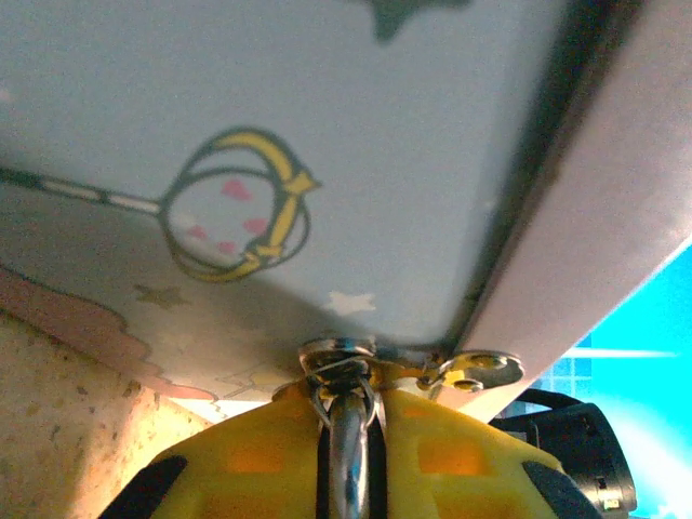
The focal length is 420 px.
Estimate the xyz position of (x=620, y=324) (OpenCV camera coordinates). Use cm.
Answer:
(47.4, 11.4, 72.1)

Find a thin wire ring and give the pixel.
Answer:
(342, 378)

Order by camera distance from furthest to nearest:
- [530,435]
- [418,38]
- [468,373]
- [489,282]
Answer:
[530,435]
[468,373]
[489,282]
[418,38]

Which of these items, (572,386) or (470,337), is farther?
(572,386)

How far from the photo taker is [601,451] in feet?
0.713

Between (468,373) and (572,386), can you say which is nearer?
(468,373)

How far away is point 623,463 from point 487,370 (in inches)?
7.85

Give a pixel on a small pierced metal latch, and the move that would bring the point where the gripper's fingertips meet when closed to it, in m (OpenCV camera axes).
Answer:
[476,371], offset (0.023, -0.013, -0.015)

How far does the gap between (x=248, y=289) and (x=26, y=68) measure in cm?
3.4

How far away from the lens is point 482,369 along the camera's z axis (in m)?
0.076

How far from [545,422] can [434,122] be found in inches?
9.64

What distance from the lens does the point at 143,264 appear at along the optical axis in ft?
0.177

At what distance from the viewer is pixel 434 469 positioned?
6.8 centimetres

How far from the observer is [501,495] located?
0.195ft

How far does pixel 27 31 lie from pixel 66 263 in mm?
30

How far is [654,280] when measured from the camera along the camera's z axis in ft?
2.353

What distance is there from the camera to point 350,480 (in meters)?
0.061

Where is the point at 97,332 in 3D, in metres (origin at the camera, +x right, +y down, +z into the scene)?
(-0.042, 0.012, 0.070)

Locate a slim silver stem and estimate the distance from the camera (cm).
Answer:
(348, 446), 6.3 cm

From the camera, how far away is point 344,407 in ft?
0.229
